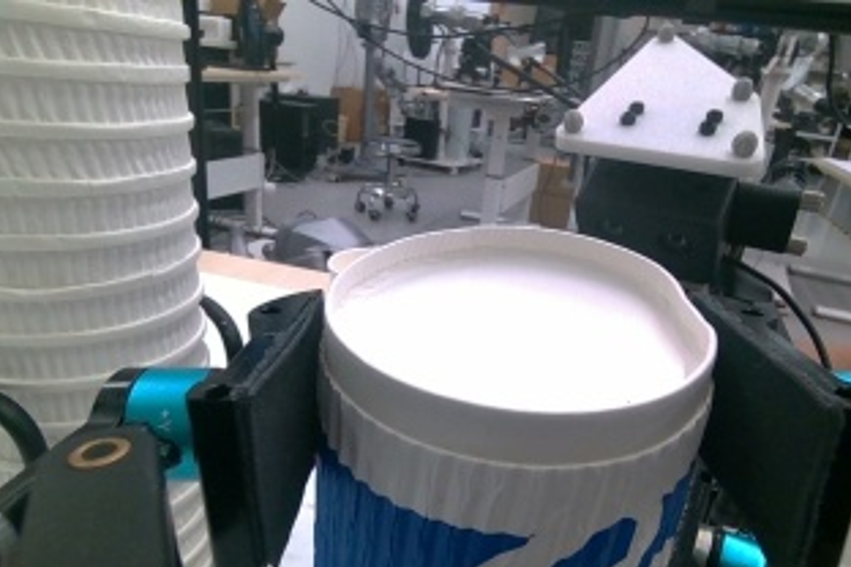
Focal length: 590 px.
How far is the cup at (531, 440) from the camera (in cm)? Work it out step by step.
Real span ~ 5.2 cm
Edge pixels: (323, 440), (699, 440)
Span in the image = 699 - 323 = 376 px
Depth = focal length * real span / span in the image = 590 * 5.2 / 376 = 8.2 cm
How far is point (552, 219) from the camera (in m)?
3.50
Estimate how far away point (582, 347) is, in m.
0.09
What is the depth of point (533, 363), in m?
0.08
